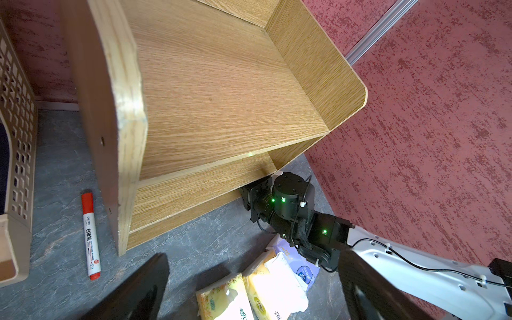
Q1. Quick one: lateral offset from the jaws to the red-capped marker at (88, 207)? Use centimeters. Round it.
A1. Should be 31 centimeters to the left.

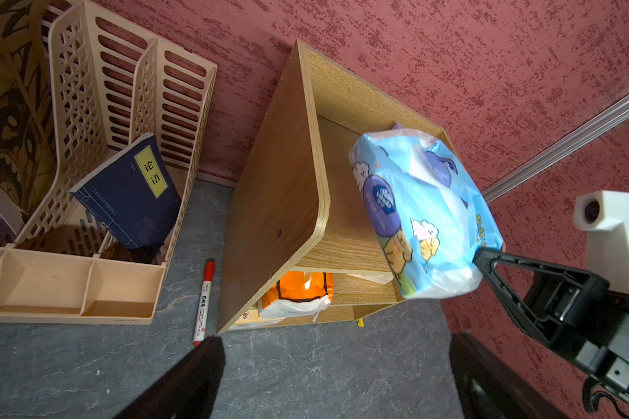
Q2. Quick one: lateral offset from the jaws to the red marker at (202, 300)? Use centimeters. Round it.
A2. Should be 25 centimeters to the left.

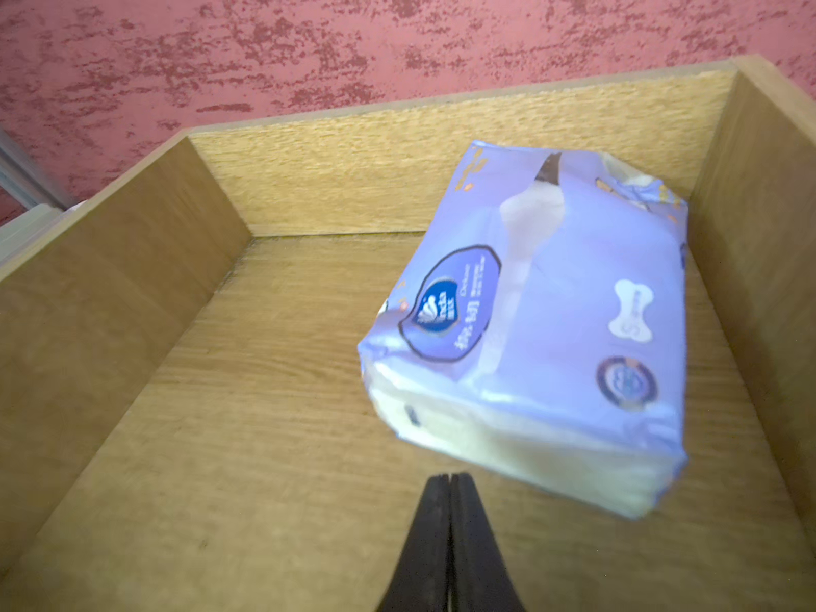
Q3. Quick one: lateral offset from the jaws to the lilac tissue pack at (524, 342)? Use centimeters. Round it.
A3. Should be 2 centimeters to the right.

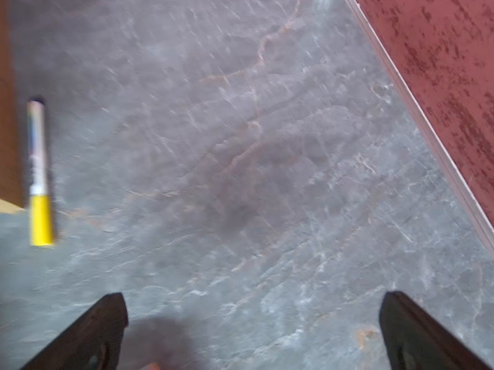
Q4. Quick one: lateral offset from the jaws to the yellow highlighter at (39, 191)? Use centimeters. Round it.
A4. Should be 18 centimeters to the left.

